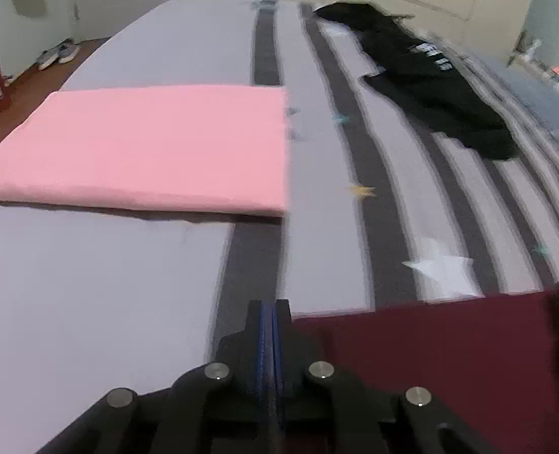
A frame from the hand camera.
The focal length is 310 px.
Of the surface at column 452, row 274 and the surface at column 73, row 389, which is a longer way from the camera? the surface at column 452, row 274
From where the camera stands, is the surface at column 440, row 274 or the surface at column 104, row 9 closer? the surface at column 440, row 274
Compute the depth of the surface at column 93, row 117 in camera coordinates. In cm, please. 26.7cm
Give me the direct distance from the surface at column 17, row 324 to the surface at column 452, row 274. In cm, please. 33.6cm
What's the camera's distance to the surface at column 43, row 265 (cm)? 19.0cm
What's the distance from my viewpoint to the surface at column 17, row 324 (cm)? 15.7cm
In the actual world, the surface at column 93, row 117 is how far from the surface at column 73, row 389 (cm)? 25.6cm
